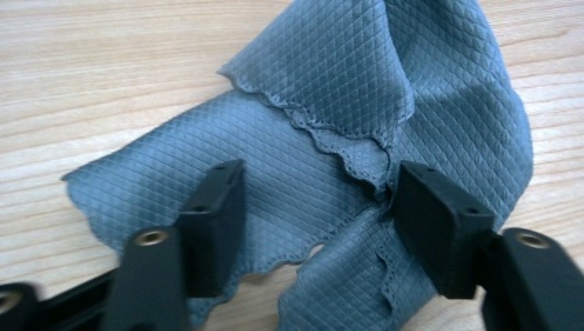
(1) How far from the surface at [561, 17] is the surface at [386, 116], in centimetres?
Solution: ~15.8cm
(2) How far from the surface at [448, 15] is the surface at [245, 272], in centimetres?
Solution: ~10.0cm
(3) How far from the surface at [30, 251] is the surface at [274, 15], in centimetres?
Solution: ~14.9cm
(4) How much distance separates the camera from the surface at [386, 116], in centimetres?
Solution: ~9.4cm
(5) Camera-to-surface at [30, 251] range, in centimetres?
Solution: ~10.1cm
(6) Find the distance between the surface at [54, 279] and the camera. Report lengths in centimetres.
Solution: ~9.7cm
